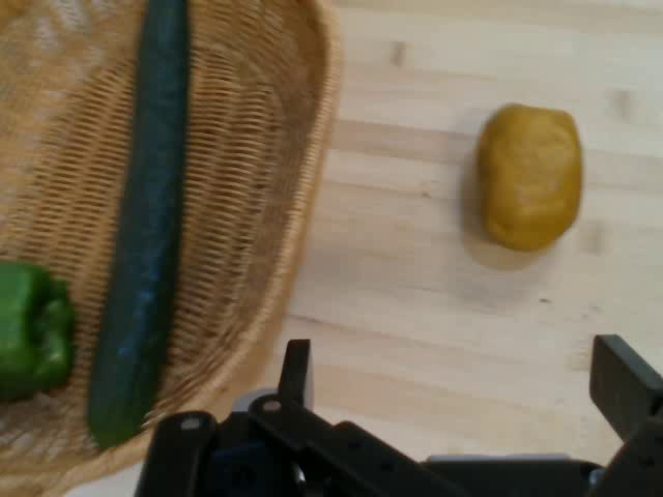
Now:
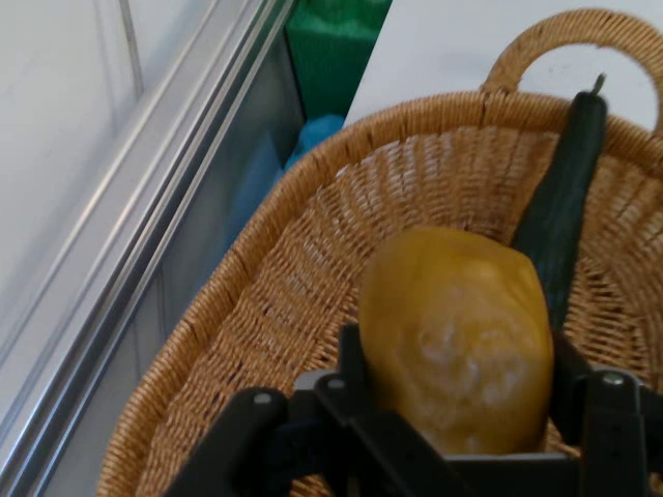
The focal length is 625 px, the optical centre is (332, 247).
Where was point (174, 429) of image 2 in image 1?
out of view
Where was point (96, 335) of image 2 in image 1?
out of view
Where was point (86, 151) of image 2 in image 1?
out of view
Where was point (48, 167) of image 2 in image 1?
out of view
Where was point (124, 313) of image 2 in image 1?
out of view
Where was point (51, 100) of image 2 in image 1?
out of view
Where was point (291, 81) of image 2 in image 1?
out of view
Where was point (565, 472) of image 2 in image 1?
on the gripper
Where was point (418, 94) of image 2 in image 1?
out of view
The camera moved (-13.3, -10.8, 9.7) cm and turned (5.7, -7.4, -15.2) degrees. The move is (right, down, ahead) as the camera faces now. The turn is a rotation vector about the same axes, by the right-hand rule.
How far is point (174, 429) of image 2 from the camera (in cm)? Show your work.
Match in image 1: out of view, so can't triangulate
Depth ≈ 32.6 cm
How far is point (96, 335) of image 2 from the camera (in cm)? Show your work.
Match in image 1: out of view, so can't triangulate
Depth ≈ 39.2 cm
